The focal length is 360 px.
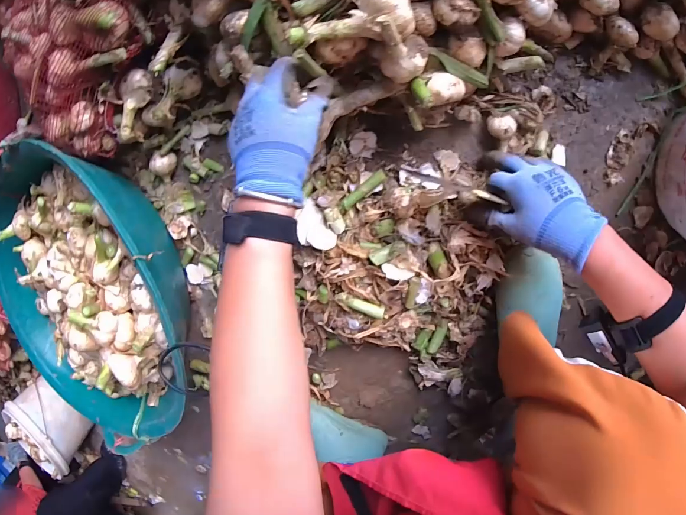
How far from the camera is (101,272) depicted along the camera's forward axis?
40.4 centimetres

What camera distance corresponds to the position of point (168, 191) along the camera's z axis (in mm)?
507

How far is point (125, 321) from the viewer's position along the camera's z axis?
437 mm

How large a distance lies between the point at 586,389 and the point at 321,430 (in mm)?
491

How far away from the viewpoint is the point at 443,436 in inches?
24.53

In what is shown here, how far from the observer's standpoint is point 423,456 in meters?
0.29

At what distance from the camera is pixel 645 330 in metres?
0.25

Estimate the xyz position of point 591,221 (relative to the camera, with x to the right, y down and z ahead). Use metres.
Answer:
(0.237, -0.034, 0.287)

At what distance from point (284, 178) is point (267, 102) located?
6.7cm

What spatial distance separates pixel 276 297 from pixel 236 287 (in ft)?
0.11

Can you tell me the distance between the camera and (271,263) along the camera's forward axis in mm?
278

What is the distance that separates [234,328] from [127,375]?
0.28 metres

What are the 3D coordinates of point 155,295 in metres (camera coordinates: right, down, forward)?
(-0.224, 0.046, 0.388)

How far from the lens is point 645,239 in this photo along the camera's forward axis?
1.349 feet

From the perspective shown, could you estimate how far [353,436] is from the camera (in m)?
0.60

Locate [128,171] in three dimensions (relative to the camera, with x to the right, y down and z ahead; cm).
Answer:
(-35.6, -13.3, 50.7)

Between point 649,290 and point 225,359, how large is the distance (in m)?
0.37
